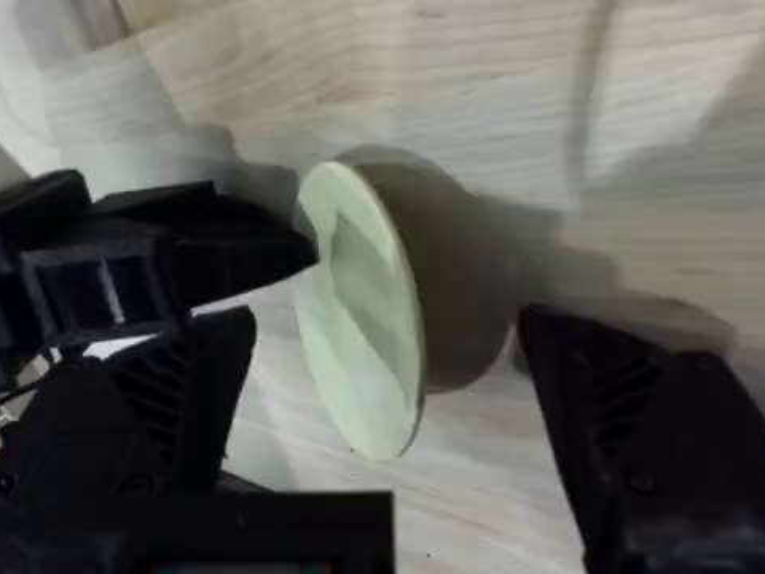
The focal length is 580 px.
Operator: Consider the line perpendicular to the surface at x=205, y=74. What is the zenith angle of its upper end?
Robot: 0 degrees
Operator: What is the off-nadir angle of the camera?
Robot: 47 degrees
